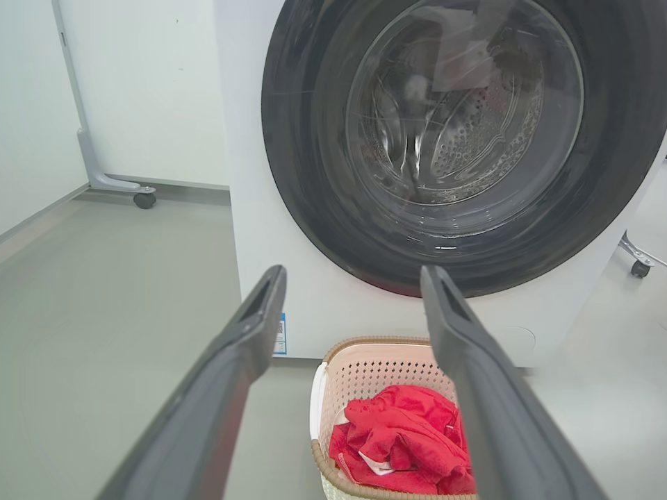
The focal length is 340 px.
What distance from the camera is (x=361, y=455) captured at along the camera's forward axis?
0.426m

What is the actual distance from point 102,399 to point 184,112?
0.944 metres

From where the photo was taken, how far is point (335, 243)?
0.493 m

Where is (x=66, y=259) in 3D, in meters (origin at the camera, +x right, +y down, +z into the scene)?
(-0.737, 0.026, 0.953)

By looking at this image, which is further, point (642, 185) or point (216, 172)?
point (216, 172)

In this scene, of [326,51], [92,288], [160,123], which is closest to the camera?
[326,51]

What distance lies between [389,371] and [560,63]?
50.1 centimetres

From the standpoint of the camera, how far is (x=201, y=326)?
0.781 meters

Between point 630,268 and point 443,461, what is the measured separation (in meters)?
1.269

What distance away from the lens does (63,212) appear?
3.880 ft

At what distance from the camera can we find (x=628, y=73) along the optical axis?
0.366m

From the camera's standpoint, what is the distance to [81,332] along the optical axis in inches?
28.77

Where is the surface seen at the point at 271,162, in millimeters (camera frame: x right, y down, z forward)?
(-80, -113, 451)

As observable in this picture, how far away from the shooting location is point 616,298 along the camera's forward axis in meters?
1.020

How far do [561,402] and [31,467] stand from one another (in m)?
0.954

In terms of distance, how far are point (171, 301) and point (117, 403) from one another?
0.941 ft

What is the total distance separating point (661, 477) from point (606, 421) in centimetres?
12.2

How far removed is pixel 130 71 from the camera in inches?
44.17

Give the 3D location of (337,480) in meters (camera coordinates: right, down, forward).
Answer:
(0.004, 0.271, 0.381)

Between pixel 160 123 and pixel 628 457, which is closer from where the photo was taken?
pixel 628 457

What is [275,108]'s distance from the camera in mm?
413

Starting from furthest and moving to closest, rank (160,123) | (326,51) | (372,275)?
(160,123), (372,275), (326,51)

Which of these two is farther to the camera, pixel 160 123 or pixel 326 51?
pixel 160 123
